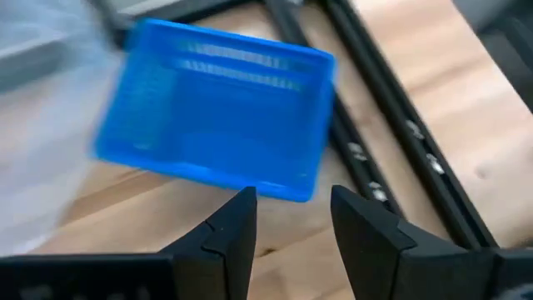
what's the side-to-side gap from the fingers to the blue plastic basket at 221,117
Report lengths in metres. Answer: Roughly 0.060 metres to the left.
